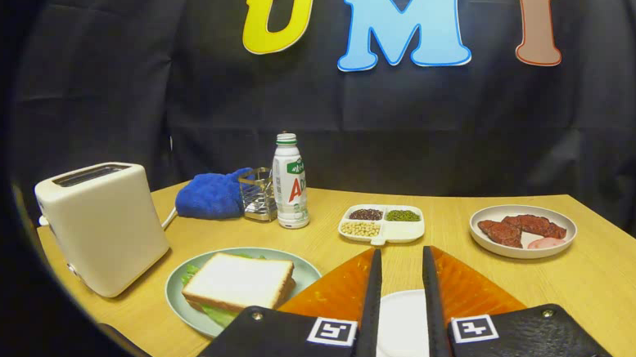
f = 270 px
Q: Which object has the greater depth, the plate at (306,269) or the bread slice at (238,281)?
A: plate
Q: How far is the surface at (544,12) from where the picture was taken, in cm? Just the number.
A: 36.9
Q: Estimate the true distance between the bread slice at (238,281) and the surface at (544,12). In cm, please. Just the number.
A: 90.6
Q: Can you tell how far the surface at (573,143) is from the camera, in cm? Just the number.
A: 45.0
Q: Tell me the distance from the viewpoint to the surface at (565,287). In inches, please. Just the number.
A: 8.3
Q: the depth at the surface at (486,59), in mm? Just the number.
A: 496
